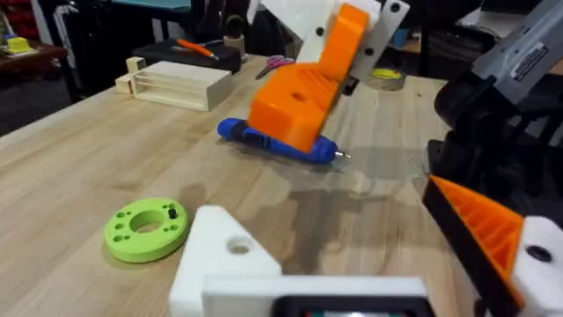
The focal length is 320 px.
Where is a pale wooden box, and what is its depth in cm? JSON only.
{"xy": [188, 86], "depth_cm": 65.0}
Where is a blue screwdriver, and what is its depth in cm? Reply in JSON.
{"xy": [233, 129], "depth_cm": 53.6}
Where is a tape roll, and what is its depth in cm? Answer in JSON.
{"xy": [385, 79], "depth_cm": 78.8}
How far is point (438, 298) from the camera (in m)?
0.317
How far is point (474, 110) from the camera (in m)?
0.401
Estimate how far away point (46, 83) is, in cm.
298.8
